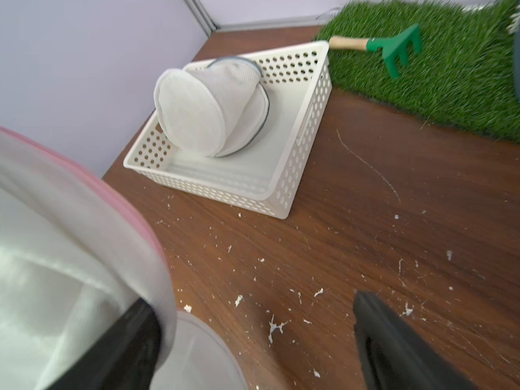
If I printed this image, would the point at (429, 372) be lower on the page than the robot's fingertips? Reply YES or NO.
YES
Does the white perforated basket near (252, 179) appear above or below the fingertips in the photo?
above
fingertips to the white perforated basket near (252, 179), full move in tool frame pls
right: 5 mm; down: 131 mm; forward: 312 mm
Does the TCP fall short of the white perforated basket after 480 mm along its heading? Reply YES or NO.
NO
